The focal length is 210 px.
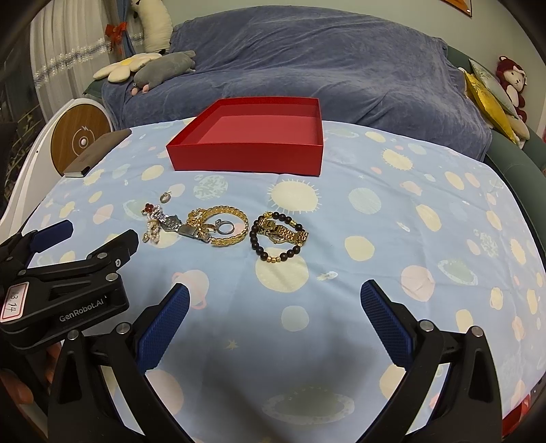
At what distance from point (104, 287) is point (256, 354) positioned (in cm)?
12.6

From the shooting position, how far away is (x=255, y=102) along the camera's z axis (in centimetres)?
43.4

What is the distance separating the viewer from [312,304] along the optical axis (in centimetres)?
17.5

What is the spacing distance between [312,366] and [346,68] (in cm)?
125.7

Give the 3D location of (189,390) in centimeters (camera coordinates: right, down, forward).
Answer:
(-6.9, 14.1, 12.1)

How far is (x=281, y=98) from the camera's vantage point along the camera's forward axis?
1.376 feet

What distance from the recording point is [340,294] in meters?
0.180

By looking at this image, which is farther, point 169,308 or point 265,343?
point 265,343

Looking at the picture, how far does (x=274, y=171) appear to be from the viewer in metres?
0.298

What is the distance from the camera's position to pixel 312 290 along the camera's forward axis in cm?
18.4

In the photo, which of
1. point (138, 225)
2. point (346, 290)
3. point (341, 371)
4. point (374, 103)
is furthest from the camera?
point (374, 103)

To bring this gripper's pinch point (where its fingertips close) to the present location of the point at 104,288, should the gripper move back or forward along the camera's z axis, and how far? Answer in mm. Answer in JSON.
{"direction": "back", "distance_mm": 54}

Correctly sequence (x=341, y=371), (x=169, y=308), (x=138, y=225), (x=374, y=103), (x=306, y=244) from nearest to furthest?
(x=169, y=308)
(x=341, y=371)
(x=306, y=244)
(x=138, y=225)
(x=374, y=103)

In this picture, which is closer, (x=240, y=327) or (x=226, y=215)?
(x=240, y=327)

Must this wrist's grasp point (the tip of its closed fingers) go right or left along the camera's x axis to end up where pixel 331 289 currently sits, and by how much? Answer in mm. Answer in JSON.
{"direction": "right", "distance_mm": 53}

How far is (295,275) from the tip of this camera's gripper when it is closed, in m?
0.070

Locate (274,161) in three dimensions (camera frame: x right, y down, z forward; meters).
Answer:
(0.002, -0.083, 0.284)

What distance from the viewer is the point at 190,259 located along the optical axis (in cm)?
21.0

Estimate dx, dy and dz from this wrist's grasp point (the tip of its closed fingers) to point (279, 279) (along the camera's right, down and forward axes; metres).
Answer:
(0.005, 0.018, 0.063)

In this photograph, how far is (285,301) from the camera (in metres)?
0.178

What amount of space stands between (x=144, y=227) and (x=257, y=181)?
169 millimetres

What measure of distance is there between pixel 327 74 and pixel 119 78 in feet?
3.929

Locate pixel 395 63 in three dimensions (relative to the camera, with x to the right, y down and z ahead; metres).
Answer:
(0.725, -0.939, 0.818)

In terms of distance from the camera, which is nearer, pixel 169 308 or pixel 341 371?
pixel 169 308

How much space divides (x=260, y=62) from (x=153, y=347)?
131.2 centimetres

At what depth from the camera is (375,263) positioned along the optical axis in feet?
0.653

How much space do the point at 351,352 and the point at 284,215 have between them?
0.163 meters
